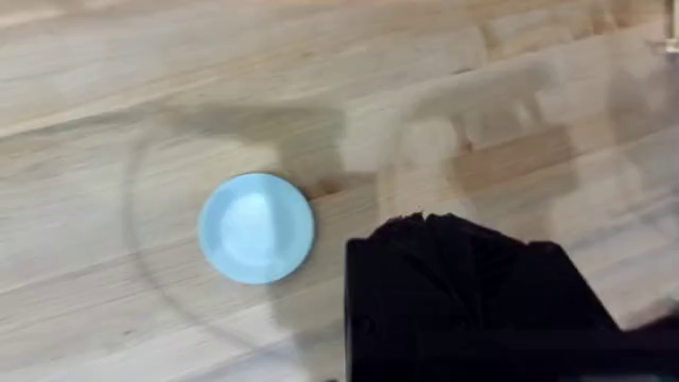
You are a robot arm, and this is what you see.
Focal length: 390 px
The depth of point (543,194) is 47.1 centimeters.
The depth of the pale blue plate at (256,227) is 40.2 centimeters.
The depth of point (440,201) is 44.5 centimeters.
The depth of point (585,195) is 48.3 centimeters.
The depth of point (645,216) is 50.3 centimeters.
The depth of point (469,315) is 12.9 centimeters.
